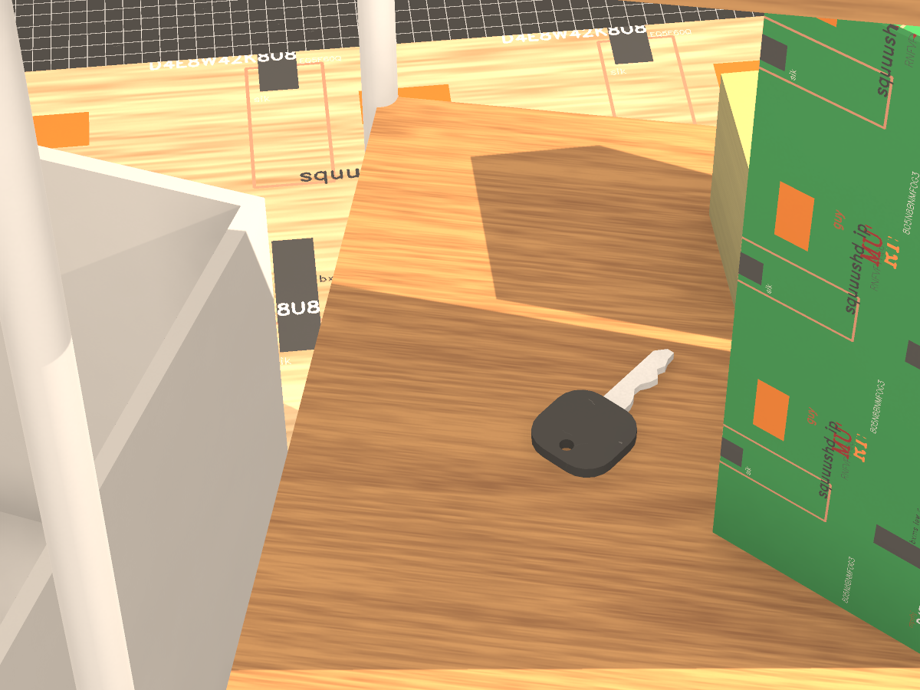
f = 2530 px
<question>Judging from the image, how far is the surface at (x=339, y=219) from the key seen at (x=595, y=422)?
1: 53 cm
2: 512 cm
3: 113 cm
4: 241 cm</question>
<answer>1: 53 cm</answer>
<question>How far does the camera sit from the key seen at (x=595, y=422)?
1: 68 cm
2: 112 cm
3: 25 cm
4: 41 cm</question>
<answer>1: 68 cm</answer>
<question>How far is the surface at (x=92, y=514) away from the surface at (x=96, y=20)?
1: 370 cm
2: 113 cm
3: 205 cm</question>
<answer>3: 205 cm</answer>
